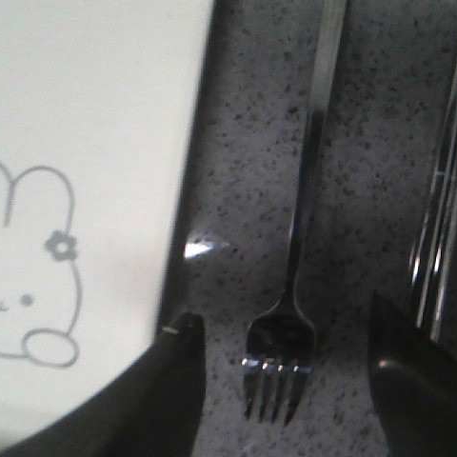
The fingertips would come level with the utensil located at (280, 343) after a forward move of 0.048 m.
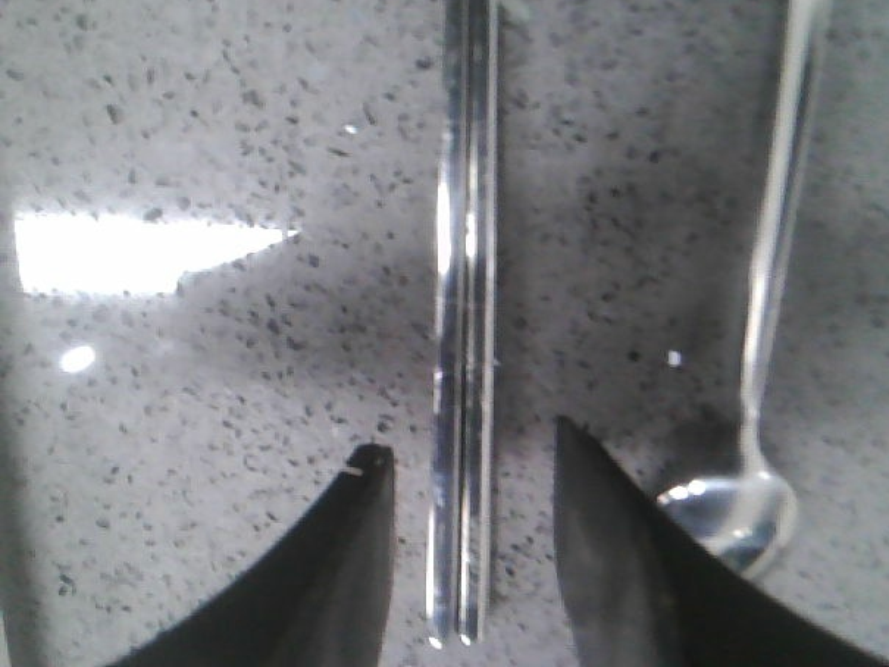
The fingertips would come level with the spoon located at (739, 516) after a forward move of 0.041 m.
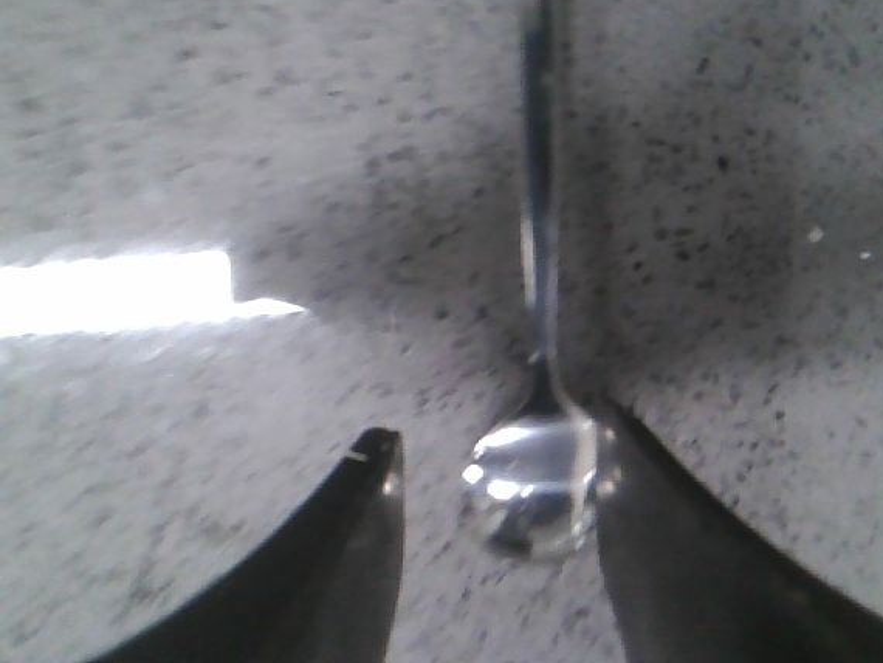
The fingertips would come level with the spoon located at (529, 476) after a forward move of 0.050 m.
